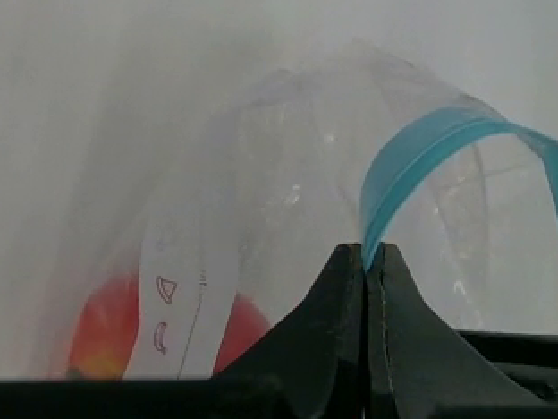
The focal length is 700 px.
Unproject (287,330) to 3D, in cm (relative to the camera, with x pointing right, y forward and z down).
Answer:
(0.1, 9.9, 1.7)

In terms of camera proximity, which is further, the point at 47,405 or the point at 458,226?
the point at 458,226

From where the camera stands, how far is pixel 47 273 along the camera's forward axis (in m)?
0.269

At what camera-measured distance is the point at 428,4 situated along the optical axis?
1.236 ft

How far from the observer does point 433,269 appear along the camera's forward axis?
0.357 metres

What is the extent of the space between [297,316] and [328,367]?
0.021 meters

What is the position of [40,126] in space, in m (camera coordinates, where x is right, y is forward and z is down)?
(-0.088, 0.269, -0.031)

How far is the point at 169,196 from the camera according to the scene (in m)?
0.294

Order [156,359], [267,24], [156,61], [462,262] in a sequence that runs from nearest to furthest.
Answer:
[156,359]
[156,61]
[267,24]
[462,262]

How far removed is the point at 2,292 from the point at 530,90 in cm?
32.0

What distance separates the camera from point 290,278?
312 millimetres

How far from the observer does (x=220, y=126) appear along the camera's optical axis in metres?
0.308

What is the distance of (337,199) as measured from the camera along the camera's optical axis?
12.84 inches

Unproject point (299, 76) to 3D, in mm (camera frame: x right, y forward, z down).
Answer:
(10, 330, -63)

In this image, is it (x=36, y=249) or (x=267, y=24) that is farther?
(x=267, y=24)

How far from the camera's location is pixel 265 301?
302 millimetres

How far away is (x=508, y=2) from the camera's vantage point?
0.415m

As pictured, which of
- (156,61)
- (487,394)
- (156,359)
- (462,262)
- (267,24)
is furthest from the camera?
(462,262)

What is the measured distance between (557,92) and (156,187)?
28.2cm

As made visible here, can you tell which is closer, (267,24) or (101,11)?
(101,11)

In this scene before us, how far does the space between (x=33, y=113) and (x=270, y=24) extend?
11.4 cm

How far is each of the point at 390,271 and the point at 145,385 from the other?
9.2 centimetres

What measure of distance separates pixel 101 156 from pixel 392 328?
0.205 m
